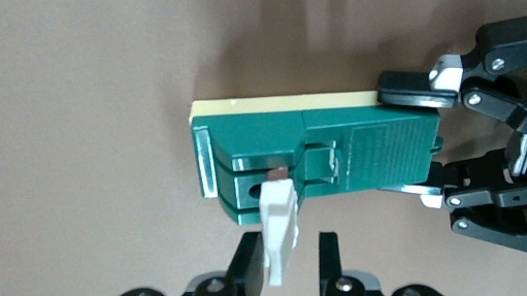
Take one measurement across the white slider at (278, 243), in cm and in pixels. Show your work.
Physical span ≈ 3.9 cm
Edge pixels: (278, 179), (278, 285)
Span in the image = 285 − 179 = 106 px
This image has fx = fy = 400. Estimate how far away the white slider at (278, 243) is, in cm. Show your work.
Distance from the camera = focal length × physical span ÷ span in the image = 400 × 3.9 ÷ 106 = 14.7 cm
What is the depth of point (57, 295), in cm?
25.6
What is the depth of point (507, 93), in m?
0.185
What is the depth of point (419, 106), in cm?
19.0
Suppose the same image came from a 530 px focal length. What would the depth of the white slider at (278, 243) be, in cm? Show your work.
Distance from the camera = focal length × physical span ÷ span in the image = 530 × 3.9 ÷ 106 = 19.5 cm
